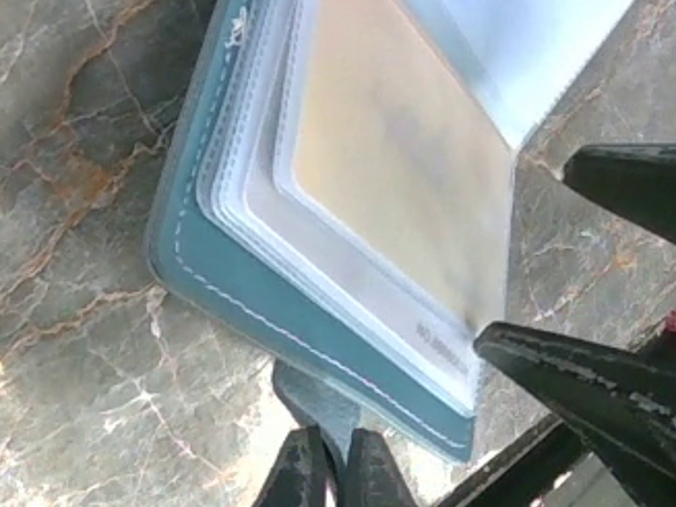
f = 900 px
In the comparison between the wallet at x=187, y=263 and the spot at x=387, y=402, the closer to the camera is the wallet at x=187, y=263.
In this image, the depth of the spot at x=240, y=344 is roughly 19.3 cm.
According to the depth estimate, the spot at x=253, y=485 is 20.8 cm from the camera.
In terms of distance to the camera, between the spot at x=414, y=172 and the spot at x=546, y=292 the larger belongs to the spot at x=546, y=292.
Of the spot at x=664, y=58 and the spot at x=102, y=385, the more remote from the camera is the spot at x=664, y=58.
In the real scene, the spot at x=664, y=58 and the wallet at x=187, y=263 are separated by 21.1 cm, point to point.
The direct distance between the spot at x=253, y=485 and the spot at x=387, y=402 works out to 5.4 cm.
